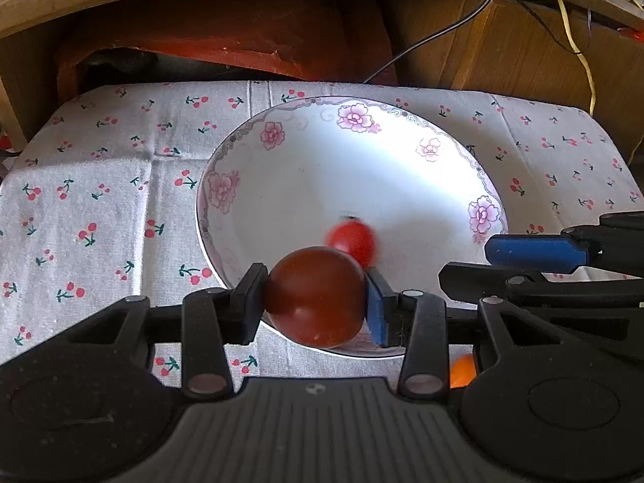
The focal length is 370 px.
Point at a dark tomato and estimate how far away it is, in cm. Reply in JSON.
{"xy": [316, 296], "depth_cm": 12.6}
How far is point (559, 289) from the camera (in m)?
0.10
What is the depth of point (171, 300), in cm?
18.6
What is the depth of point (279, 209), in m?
0.23
